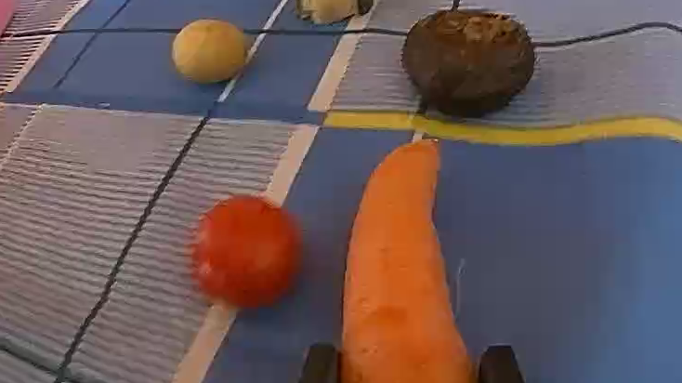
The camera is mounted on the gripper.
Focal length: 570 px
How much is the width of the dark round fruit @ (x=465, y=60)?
0.041 m
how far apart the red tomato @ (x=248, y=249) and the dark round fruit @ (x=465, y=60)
0.086 m
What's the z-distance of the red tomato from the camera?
0.138 m
